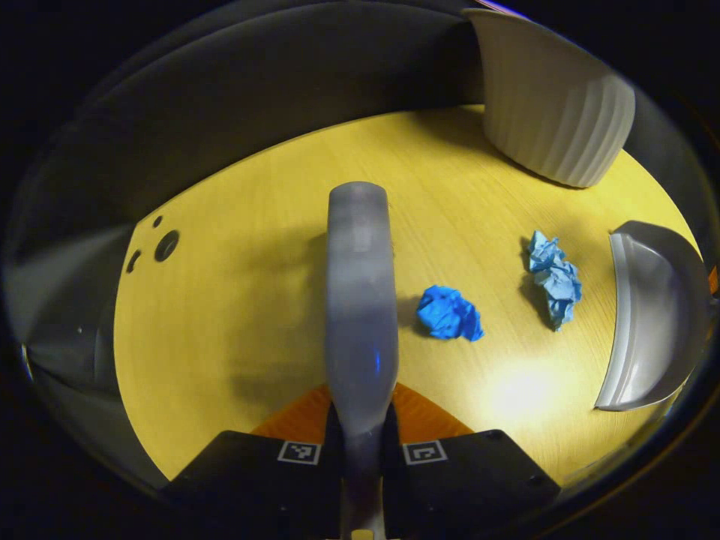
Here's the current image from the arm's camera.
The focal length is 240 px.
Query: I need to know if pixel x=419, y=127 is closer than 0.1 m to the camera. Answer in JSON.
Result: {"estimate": false}
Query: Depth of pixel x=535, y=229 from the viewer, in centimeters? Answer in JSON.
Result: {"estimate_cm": 17.1}
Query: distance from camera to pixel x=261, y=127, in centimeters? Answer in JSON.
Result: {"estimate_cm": 22.1}
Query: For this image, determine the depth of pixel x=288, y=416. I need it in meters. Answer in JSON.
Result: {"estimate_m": 0.089}
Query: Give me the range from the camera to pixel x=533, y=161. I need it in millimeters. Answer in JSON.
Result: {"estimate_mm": 189}
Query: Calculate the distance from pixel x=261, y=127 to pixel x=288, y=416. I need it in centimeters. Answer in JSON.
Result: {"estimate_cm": 31.3}
